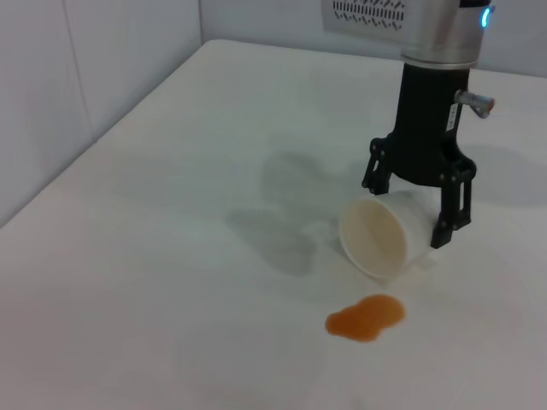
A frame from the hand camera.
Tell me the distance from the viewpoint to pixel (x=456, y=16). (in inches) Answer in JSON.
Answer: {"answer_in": 13.7}
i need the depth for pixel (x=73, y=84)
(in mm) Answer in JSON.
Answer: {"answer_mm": 573}
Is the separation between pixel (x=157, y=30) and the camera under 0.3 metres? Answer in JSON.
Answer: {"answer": false}
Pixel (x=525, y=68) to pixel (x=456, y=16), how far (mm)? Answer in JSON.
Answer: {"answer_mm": 559}
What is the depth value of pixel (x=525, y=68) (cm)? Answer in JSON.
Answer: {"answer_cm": 82.4}
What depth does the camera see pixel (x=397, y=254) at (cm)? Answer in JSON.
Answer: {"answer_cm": 44.0}
